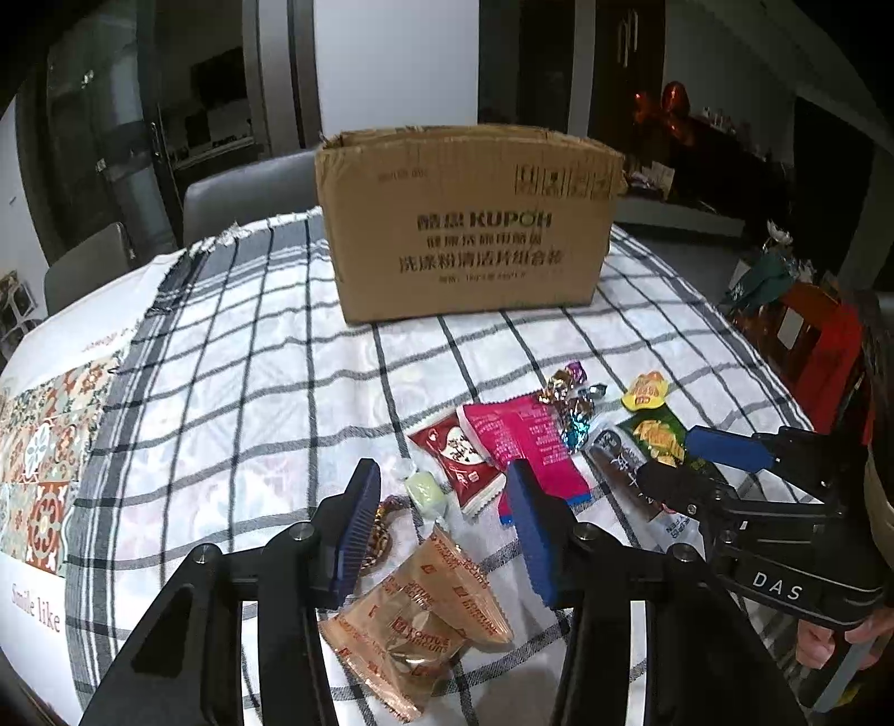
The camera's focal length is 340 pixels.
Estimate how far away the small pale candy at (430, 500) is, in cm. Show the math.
True size ≈ 3.0 cm
Opposite edges: (413, 473), (442, 519)
Size in pixels = sqrt((442 - 413)^2 + (519 - 473)^2) = 54 px
Depth = focal length * true size / size in pixels = 340 * 3.0 / 54 = 18.9 cm
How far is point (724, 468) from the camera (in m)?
0.184
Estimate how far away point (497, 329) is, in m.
0.286
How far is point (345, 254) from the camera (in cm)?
23.6
